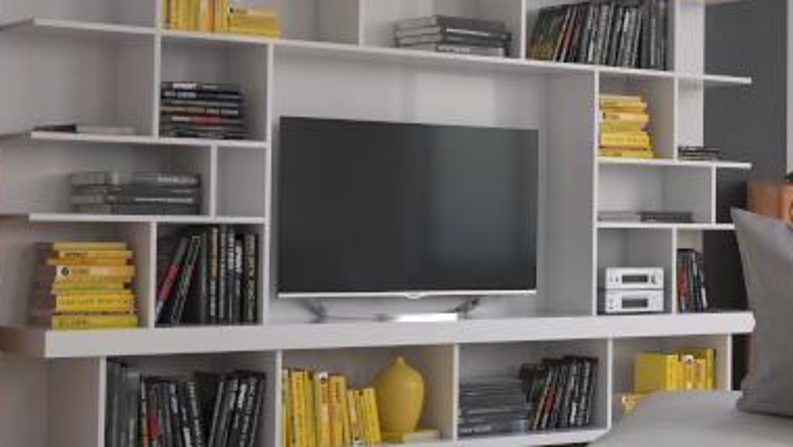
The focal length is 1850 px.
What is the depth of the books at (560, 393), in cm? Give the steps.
Edge pixels: (560, 361), (556, 429)
Physical size ≈ 26.0 cm
Size in the image = √((560 − 556)² + (429 − 361)²) = 68 px
Distance = focal length × physical size / size in the image = 1850 × 26.0 / 68 = 707.4 cm
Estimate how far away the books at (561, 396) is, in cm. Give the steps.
Edge pixels: (566, 359), (554, 429)
Physical size ≈ 27.0 cm
Size in the image = √((566 − 554)² + (429 − 359)²) = 71 px
Distance = focal length × physical size / size in the image = 1850 × 27.0 / 71 = 703.5 cm
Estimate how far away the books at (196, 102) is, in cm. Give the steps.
Edge pixels: (160, 101), (242, 102)
Physical size ≈ 27.7 cm
Size in the image = √((242 − 160)² + (102 − 101)²) = 82 px
Distance = focal length × physical size / size in the image = 1850 × 27.7 / 82 = 624.9 cm
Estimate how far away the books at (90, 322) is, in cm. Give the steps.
Edge pixels: (30, 320), (137, 321)
Physical size ≈ 34.2 cm
Size in the image = √((137 − 30)² + (321 − 320)²) = 107 px
Distance = focal length × physical size / size in the image = 1850 × 34.2 / 107 = 591.3 cm
